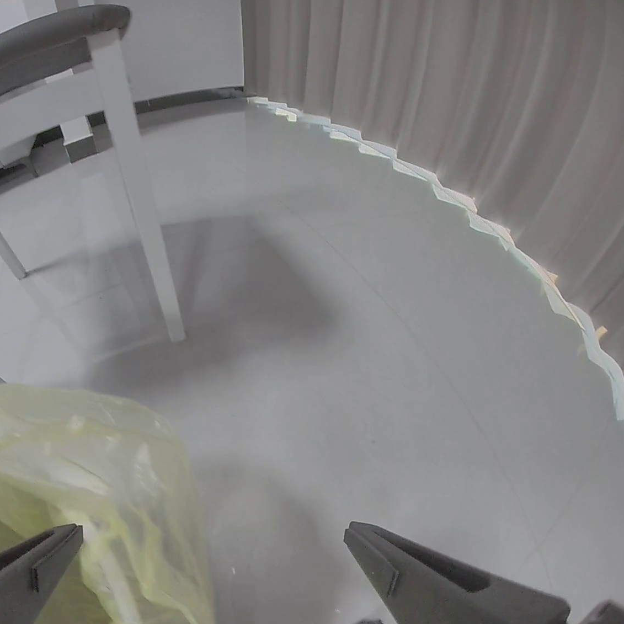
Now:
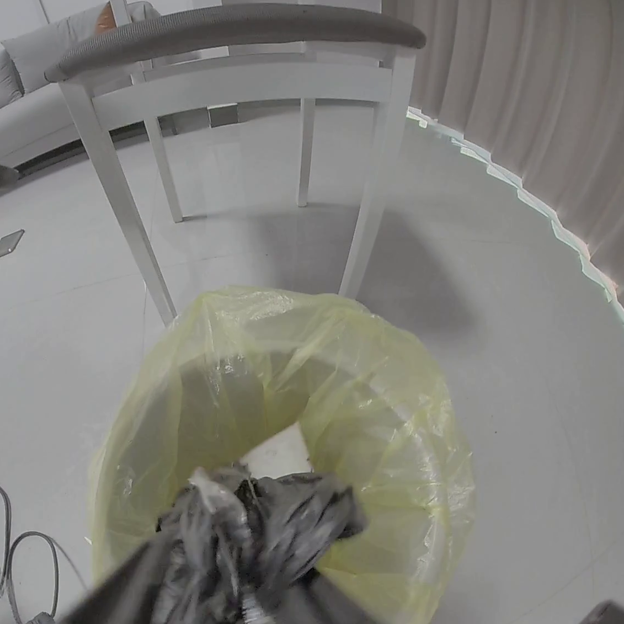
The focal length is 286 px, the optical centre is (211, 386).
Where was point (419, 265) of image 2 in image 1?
[269, 268]
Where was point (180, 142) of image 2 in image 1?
[37, 186]
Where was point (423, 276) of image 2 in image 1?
[273, 280]
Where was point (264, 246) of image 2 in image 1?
[100, 289]
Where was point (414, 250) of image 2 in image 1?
[263, 252]
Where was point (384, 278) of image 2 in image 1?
[227, 294]
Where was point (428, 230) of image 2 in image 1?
[282, 226]
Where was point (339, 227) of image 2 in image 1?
[180, 247]
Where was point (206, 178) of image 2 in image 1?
[55, 222]
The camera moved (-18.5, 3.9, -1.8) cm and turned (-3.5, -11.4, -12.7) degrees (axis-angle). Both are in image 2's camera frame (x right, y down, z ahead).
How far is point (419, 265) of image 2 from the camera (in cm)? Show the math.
In image 1: (269, 268)
Lens distortion: too large to triangulate
Depth by eye ≈ 52.3 cm
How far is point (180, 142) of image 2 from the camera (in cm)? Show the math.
In image 1: (37, 186)
Lens distortion: too large to triangulate
Depth by eye ≈ 101.6 cm
